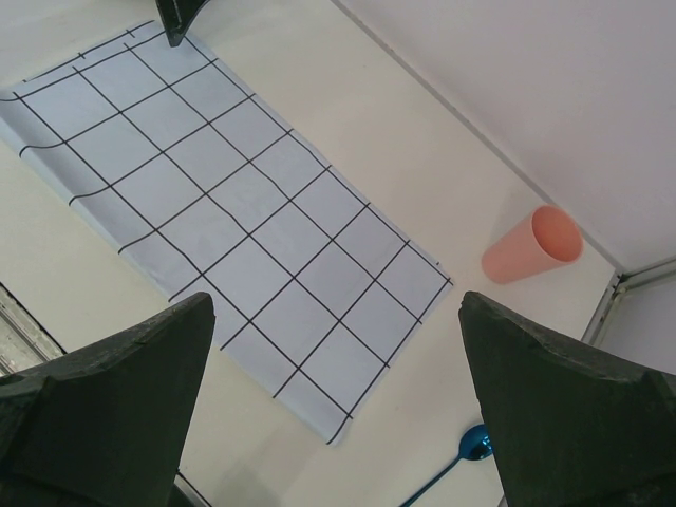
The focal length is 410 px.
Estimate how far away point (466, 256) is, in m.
0.652
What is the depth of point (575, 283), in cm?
70.9
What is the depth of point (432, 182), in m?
0.689
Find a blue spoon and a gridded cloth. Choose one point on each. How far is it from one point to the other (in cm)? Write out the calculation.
Blue spoon: pixel (475, 448), depth ≈ 51.9 cm
Gridded cloth: pixel (205, 189), depth ≈ 55.6 cm
Difference in the image plane ≈ 48.6 cm
Depth difference = 55.6 − 51.9 = 3.7 cm
Distance = √(difference in the image plane² + depth difference²) = √(48.6² + 3.7²) = 48.7 cm
